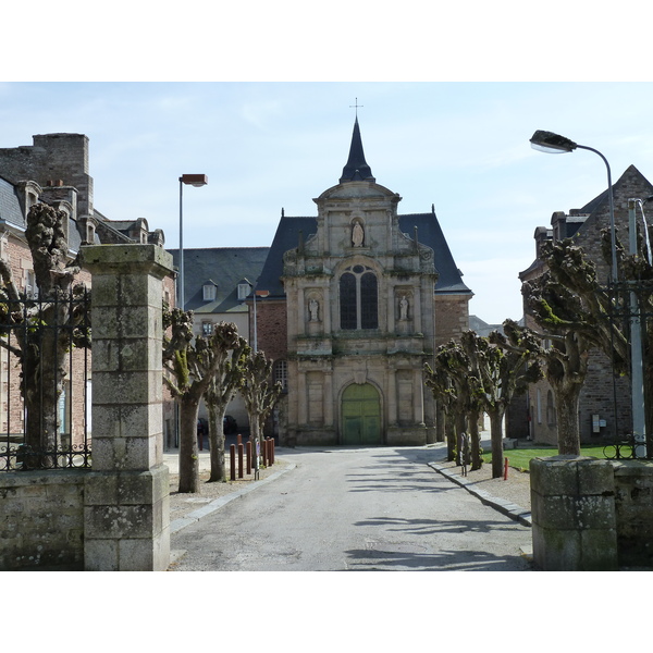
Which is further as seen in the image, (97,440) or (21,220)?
(21,220)

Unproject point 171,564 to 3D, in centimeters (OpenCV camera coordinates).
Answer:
(-158, 242, 797)

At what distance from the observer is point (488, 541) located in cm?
945

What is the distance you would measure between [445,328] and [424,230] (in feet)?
22.9

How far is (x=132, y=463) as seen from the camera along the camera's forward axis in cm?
728

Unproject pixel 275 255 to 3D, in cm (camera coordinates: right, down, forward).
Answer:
(-294, -415, 4556)

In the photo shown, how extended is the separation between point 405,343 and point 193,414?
2474cm

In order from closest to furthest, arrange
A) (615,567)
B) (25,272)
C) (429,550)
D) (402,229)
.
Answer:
(615,567) < (429,550) < (25,272) < (402,229)

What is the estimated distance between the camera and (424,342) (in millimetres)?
39812

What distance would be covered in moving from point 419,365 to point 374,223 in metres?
7.63

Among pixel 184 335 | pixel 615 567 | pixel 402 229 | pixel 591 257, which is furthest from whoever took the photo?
pixel 402 229

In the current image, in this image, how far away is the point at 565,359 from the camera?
1260cm

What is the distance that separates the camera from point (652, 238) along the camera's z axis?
11.2m

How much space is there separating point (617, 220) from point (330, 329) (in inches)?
614

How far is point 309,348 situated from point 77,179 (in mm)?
13977

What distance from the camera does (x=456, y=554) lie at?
8.52 meters

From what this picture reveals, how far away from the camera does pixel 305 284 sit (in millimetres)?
39781

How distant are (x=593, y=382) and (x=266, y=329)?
65.9 ft

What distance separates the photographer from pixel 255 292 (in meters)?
41.0

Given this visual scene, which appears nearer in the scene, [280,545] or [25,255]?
[280,545]

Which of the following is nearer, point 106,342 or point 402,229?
point 106,342

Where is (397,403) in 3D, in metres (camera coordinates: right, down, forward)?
(3.56, 3.83, 39.12)

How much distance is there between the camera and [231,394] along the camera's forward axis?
1859cm
